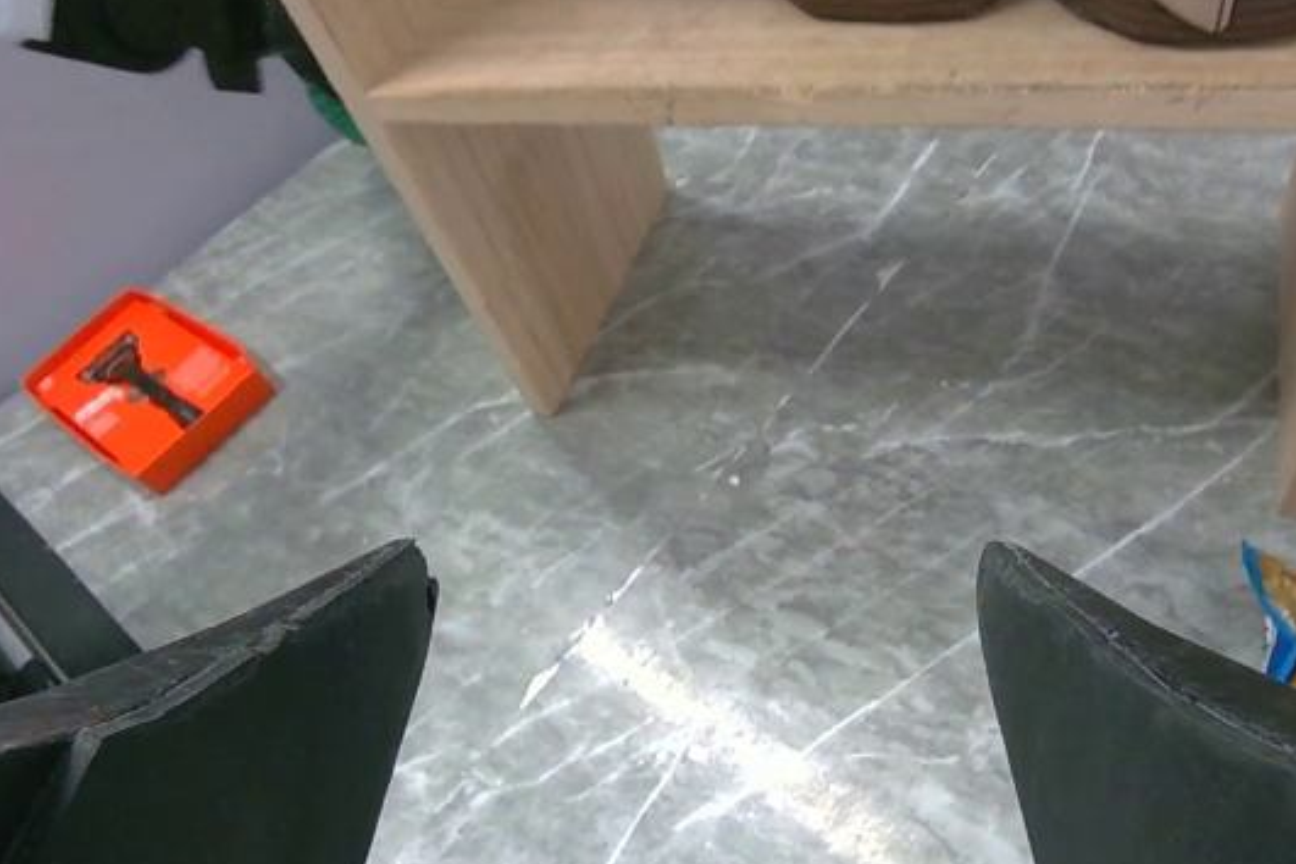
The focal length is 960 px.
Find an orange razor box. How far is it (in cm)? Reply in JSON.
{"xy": [147, 384], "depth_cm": 63.3}
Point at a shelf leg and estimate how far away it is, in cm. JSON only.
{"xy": [533, 213], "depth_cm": 50.5}
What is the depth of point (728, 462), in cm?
50.6
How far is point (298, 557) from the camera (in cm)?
53.3
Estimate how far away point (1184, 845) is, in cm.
8.0
